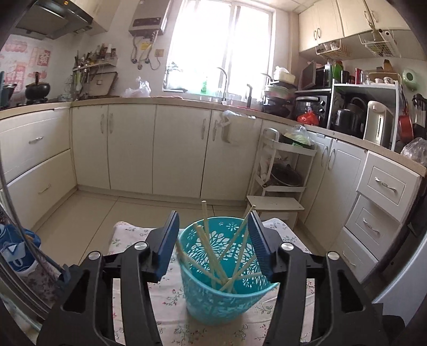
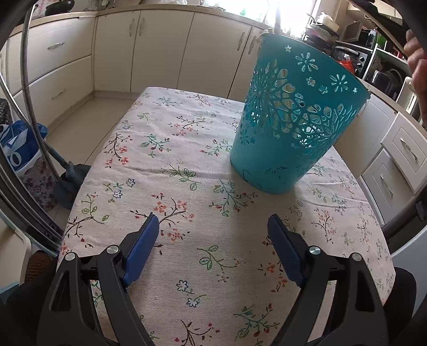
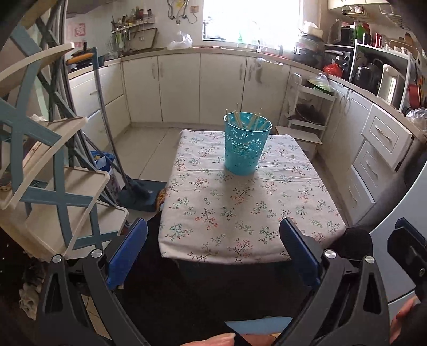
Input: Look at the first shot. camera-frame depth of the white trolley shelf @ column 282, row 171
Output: About 1135 millimetres.
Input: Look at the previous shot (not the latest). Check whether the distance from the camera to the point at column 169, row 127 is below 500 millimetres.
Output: Yes.
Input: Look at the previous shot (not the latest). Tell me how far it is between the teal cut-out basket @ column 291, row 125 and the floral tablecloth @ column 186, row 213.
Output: About 121 millimetres.
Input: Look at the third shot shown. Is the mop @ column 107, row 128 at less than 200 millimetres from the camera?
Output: No.
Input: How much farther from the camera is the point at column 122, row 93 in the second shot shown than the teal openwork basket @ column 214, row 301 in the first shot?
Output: 929 millimetres.
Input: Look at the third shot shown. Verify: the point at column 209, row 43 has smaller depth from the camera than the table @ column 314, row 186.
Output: No.
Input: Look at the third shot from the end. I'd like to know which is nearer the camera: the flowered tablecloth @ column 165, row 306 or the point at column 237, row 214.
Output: The flowered tablecloth @ column 165, row 306.
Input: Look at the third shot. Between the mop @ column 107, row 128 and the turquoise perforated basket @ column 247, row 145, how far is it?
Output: About 507 millimetres.
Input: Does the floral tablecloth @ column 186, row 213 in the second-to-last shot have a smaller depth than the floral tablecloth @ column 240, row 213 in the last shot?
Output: Yes.
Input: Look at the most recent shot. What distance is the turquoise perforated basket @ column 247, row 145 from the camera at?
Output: About 419 millimetres.
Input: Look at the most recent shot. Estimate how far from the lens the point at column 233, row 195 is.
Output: About 440 millimetres.
